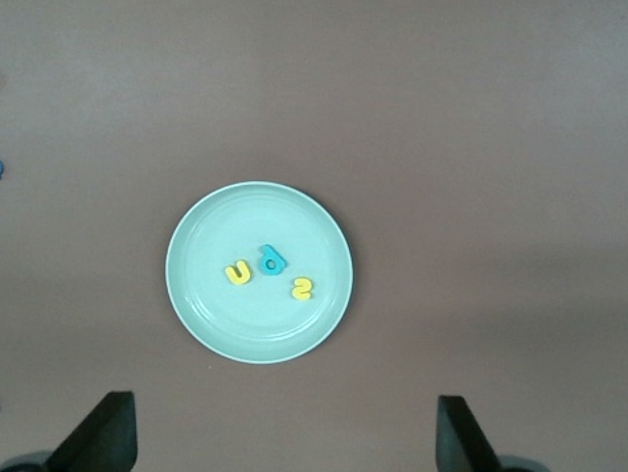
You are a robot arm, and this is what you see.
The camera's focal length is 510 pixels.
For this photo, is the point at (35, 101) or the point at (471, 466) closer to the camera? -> the point at (471, 466)
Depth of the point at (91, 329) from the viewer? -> 59.3cm
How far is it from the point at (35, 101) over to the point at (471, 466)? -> 58.4cm
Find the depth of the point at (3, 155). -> 56.2cm
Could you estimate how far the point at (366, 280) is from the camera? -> 56.8cm
